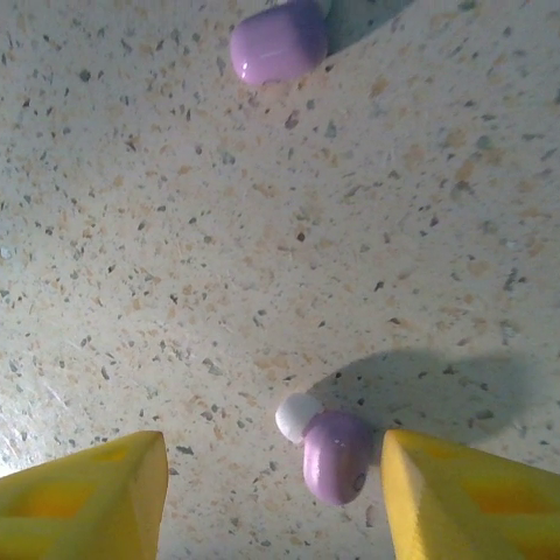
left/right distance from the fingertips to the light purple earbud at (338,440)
15 mm to the right
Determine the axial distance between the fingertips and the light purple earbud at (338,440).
11 mm
